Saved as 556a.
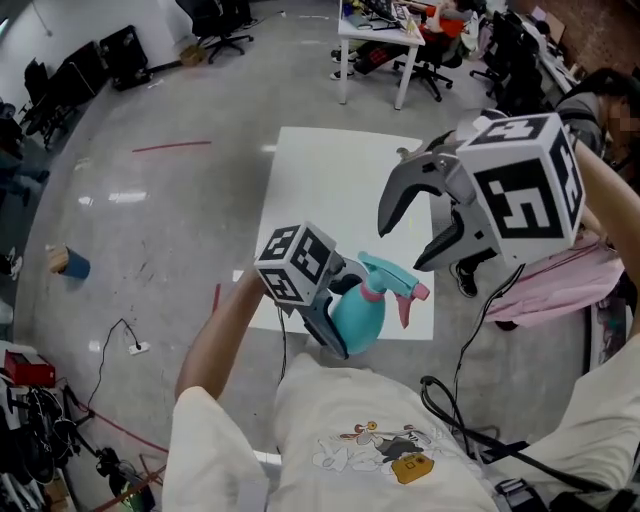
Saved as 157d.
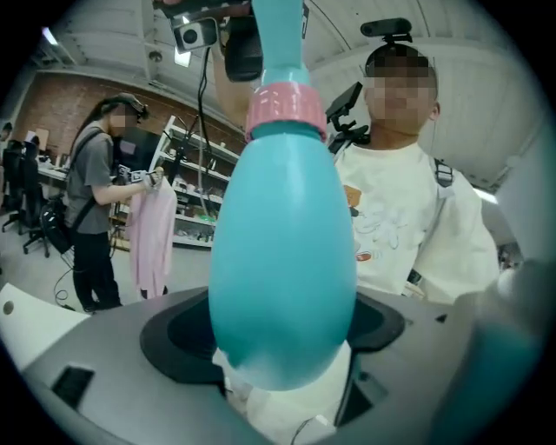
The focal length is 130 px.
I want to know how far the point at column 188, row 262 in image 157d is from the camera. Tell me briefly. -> It's roughly 176 cm from the lens.
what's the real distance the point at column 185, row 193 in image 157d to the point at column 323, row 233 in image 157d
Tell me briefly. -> It's about 237 cm.
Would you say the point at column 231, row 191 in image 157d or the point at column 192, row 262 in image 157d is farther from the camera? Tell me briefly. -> It's the point at column 192, row 262 in image 157d.
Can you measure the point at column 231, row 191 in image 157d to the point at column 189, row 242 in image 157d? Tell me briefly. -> The distance is about 252 cm.
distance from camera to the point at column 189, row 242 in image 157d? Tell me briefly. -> Roughly 206 cm from the viewpoint.
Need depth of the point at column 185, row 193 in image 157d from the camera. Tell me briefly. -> 184 cm, roughly.
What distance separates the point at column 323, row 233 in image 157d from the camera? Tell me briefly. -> About 6 cm.
